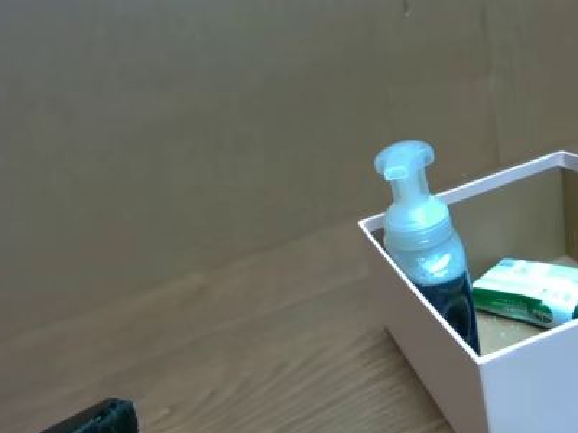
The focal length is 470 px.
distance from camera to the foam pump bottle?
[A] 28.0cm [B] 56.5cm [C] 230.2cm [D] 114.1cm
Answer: A
